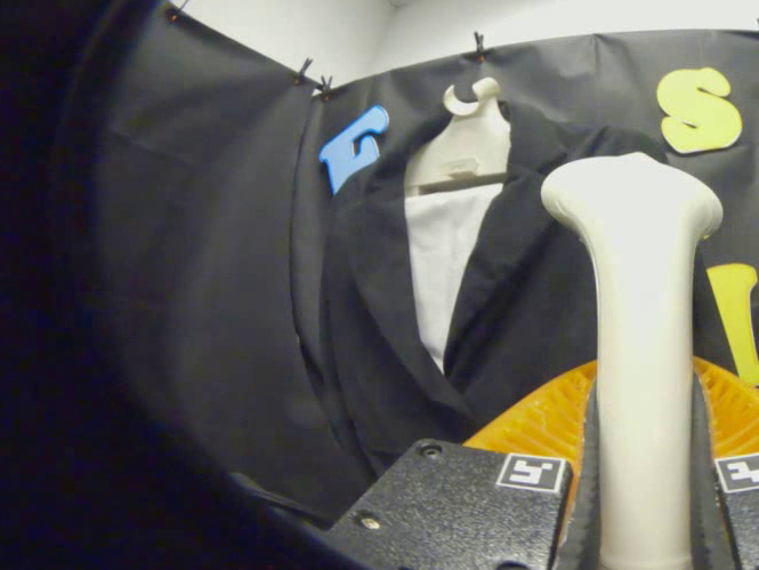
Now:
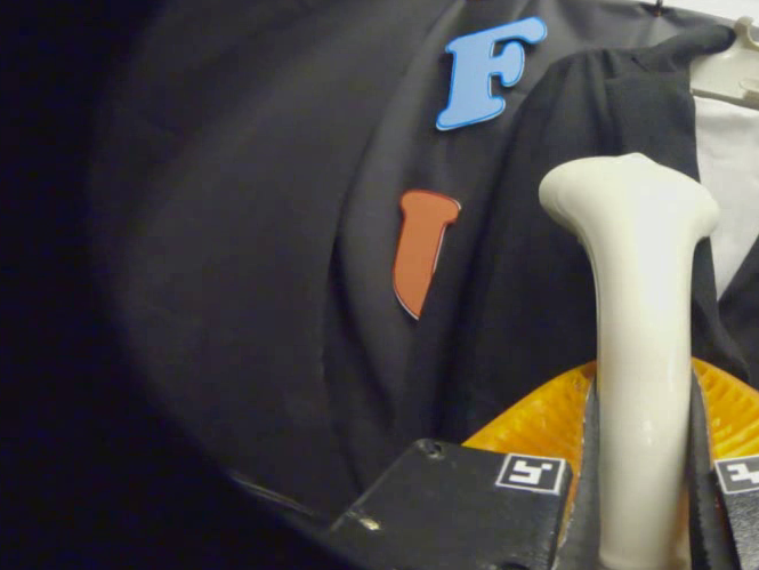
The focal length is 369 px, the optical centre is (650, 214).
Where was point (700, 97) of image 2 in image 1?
[411, 197]
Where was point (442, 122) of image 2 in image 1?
hidden
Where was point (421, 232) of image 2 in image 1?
hidden
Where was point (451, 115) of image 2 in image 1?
hidden
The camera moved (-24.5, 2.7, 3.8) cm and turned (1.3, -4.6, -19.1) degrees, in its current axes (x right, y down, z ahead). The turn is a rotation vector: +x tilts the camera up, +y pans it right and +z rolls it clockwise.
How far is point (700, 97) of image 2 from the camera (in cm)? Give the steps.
Match in image 1: (411, 197)
Lens distortion: too large to triangulate
Depth ≈ 30.3 cm
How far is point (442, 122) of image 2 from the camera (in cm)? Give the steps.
Match in image 1: hidden, so can't triangulate
Depth ≈ 69.1 cm
